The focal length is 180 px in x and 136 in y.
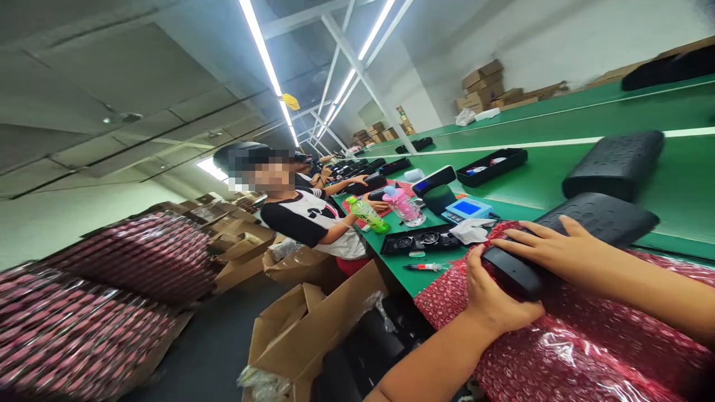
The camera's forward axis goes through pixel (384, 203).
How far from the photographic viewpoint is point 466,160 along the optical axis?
3.799 feet

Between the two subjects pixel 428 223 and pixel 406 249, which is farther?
pixel 428 223

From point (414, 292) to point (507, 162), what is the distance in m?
0.63

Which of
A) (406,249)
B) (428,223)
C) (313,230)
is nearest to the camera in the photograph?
(406,249)

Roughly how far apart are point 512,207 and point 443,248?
0.26m

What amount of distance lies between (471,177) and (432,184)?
153 mm

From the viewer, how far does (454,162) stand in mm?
1189

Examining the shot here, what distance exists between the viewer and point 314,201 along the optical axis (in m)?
0.83

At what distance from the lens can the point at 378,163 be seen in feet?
5.61

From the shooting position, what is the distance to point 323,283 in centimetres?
124.1

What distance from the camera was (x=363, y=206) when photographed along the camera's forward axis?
58.2 centimetres

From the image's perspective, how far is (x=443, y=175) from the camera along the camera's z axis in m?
0.67

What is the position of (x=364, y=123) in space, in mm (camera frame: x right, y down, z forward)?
(-803, -4286, 7089)

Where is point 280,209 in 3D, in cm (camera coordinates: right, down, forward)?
(-40.0, 3.3, 67.5)

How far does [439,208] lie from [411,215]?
95 millimetres

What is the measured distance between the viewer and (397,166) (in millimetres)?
1308

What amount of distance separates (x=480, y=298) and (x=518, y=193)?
574mm

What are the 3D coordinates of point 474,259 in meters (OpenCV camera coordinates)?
(0.140, 0.116, 0.273)

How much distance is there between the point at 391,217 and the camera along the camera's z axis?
710 mm

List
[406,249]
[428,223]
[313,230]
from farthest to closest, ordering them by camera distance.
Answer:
[313,230], [428,223], [406,249]

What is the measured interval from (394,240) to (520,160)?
569 mm
